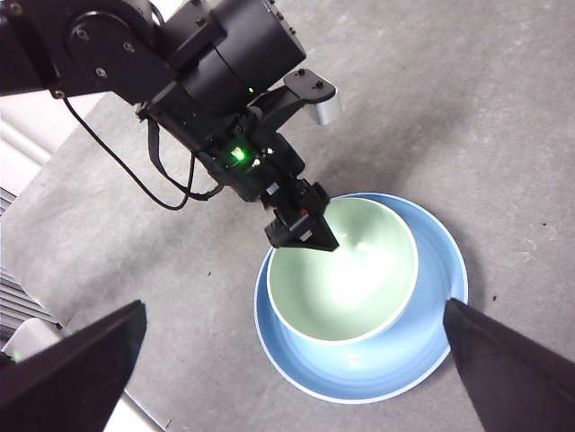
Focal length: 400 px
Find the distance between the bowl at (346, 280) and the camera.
396 millimeters
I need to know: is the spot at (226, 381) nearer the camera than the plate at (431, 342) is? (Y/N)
N
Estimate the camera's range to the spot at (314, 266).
408 millimeters
